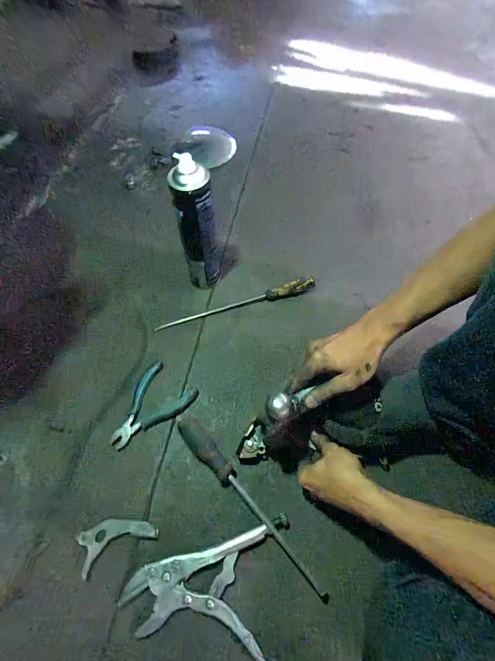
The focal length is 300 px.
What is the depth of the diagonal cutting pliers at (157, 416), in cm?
51.2
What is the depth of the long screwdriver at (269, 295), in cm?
61.2
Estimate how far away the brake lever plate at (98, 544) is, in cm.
42.7
